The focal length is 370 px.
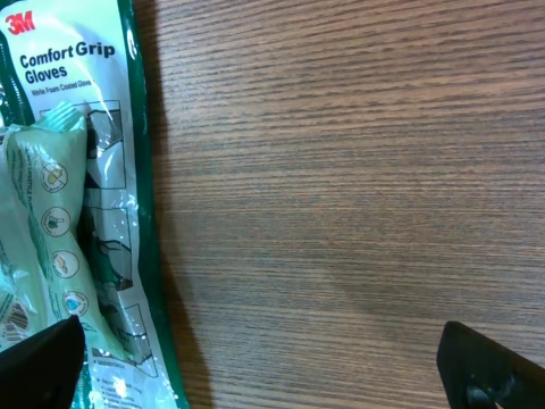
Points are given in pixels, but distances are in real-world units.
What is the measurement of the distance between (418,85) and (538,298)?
9.4 centimetres

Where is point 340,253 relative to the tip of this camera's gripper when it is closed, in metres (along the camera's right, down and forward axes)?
(0.032, -0.013, 0.066)

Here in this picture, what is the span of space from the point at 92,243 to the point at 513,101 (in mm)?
181

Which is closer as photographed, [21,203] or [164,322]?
[21,203]

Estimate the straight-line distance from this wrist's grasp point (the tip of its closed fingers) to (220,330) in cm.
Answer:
9.9

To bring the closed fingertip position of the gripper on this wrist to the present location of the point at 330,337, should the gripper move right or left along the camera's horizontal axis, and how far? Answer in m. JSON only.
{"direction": "right", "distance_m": 0.030}

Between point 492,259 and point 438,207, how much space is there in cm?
2.9

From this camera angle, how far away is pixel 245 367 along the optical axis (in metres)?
0.188

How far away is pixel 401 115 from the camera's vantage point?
142 millimetres

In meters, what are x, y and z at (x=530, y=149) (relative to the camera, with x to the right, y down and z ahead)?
(0.092, -0.020, 0.133)

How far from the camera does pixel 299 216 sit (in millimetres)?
162

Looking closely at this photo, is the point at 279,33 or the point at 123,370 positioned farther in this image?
the point at 123,370

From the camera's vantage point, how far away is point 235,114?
0.159 m

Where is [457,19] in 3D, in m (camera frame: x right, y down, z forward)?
(0.065, -0.065, 0.130)

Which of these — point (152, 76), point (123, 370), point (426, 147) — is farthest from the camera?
point (123, 370)

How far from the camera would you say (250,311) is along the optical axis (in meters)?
0.180

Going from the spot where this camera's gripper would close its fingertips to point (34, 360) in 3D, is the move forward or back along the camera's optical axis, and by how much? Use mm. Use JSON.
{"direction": "back", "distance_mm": 22}

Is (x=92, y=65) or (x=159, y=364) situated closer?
(x=92, y=65)

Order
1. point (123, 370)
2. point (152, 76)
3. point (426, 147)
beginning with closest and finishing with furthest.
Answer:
point (426, 147), point (152, 76), point (123, 370)

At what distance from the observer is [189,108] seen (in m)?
0.164

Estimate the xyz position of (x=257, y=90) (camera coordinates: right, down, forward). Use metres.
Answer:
(-0.007, -0.048, 0.154)

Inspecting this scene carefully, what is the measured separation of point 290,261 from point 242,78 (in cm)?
8.3

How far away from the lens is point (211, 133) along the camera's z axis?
0.537ft

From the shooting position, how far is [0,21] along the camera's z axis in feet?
0.532

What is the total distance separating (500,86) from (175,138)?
13.1cm

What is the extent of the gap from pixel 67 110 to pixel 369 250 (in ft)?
0.482

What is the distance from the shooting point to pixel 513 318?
148 mm
